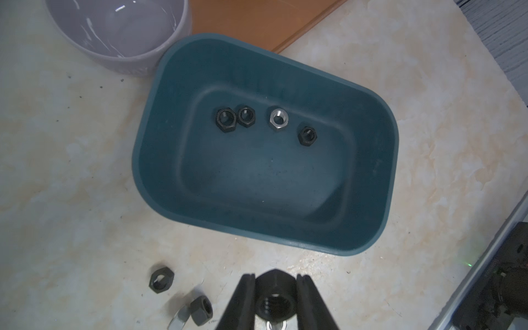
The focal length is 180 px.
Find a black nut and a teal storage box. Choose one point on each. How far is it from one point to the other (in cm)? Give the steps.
Black nut: at (274, 296), depth ≈ 8.7 cm
Teal storage box: at (256, 176), depth ≈ 22.7 cm
Offset across the image ≈ 5.3 cm
Depth offset = 22.7 - 8.7 = 14.0 cm
Straight-line distance = √(offset across the image² + depth offset²) = √(5.3² + 14.0²) = 15.0 cm
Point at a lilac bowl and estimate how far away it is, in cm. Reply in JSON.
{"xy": [122, 28], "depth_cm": 20.5}
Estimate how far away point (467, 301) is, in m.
0.262
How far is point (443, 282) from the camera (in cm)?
26.7
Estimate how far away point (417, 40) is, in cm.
29.2
